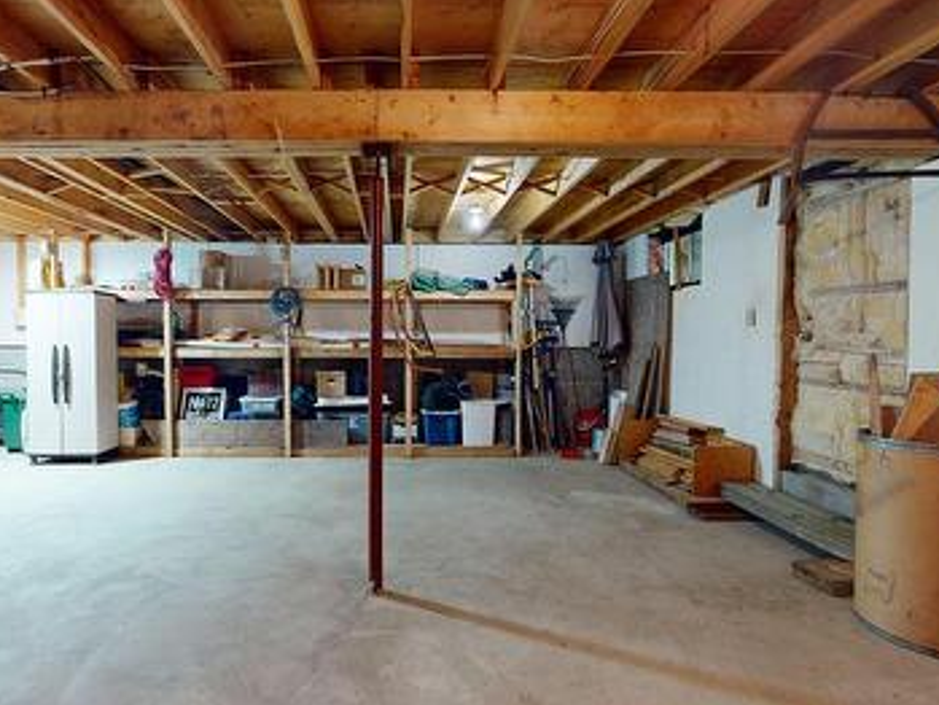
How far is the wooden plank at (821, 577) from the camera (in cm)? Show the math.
Opposite edges: (791, 567), (853, 577)
Physical span ≈ 31.4 cm
Span in the image = √((853 - 791)² + (577 - 567)²) = 63 px
Focal length ≈ 620 px
Depth = focal length × physical span / span in the image = 620 × 31.4 / 63 = 309.0 cm
